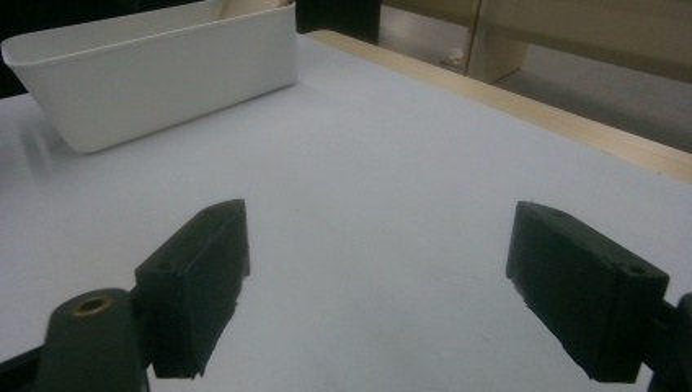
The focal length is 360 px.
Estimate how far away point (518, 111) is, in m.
0.43
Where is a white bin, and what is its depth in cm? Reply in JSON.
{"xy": [126, 75], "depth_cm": 32.9}
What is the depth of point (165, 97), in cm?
36.1
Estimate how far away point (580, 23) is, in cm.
137.5
